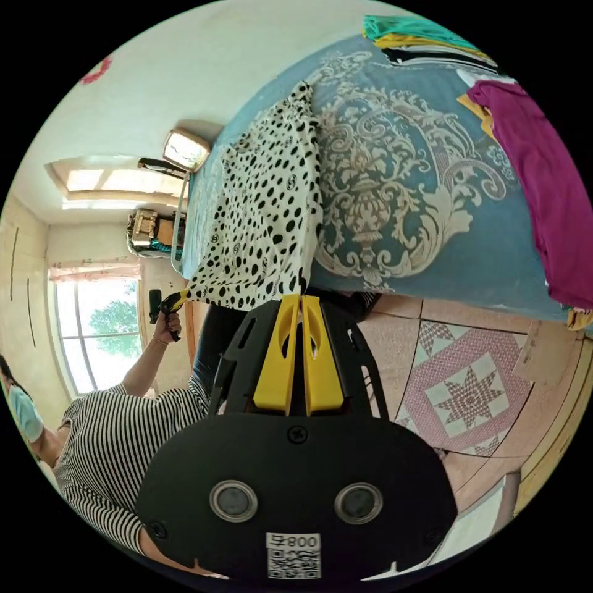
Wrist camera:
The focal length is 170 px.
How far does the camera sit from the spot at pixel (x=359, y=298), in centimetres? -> 89.5
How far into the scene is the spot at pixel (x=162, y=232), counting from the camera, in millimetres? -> 2835
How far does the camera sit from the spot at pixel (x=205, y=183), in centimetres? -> 118.5
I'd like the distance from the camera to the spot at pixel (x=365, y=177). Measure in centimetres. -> 30.6
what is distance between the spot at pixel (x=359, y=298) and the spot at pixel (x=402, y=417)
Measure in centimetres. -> 91.2
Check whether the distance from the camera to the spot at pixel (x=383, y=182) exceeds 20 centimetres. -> Yes
